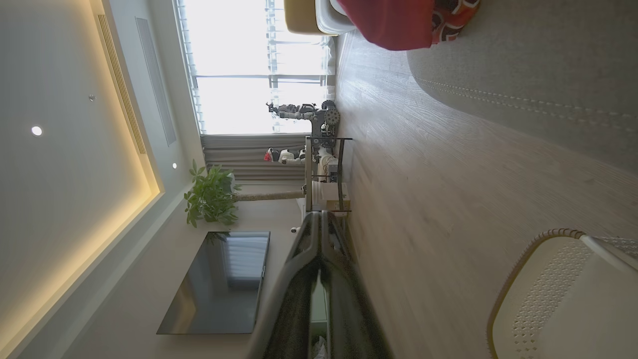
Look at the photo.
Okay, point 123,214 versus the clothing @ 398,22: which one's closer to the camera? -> clothing @ 398,22
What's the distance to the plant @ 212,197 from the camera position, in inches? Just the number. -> 144.6
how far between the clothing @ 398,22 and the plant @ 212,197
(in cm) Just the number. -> 381.7
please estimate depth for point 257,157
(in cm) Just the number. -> 421.1
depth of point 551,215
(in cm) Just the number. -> 49.3
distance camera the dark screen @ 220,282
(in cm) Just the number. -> 243.0
